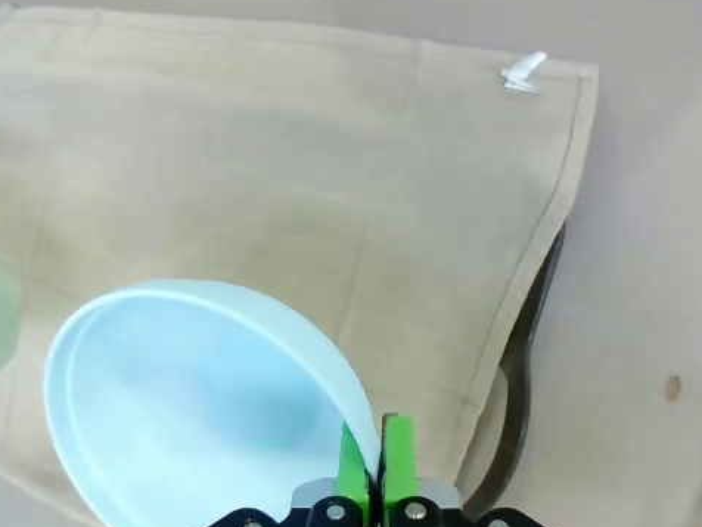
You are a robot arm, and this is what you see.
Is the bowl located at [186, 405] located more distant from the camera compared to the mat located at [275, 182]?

nope

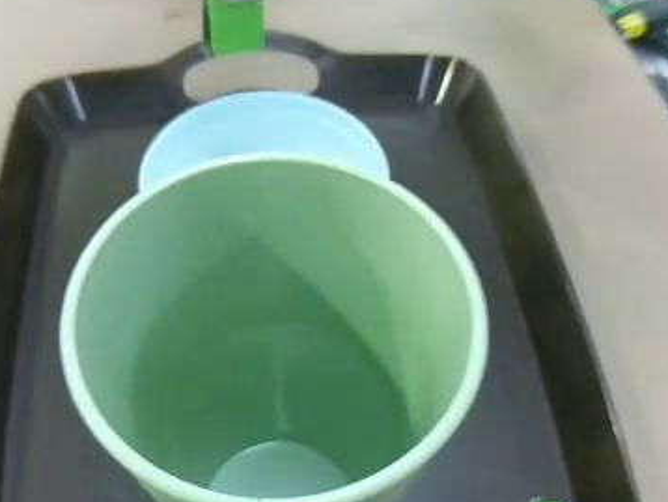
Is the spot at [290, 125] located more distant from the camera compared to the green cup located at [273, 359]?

yep

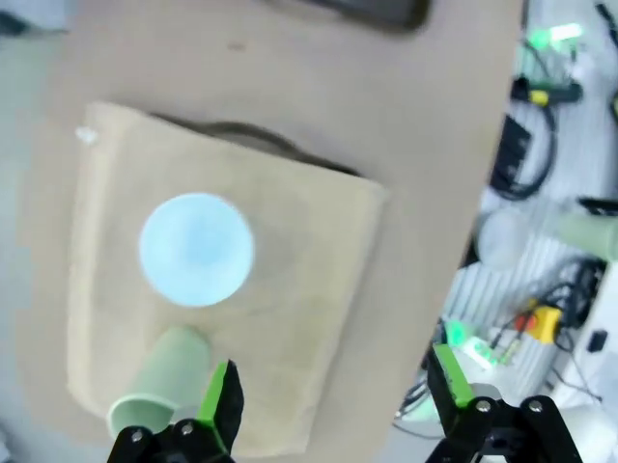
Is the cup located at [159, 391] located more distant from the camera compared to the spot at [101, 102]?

nope

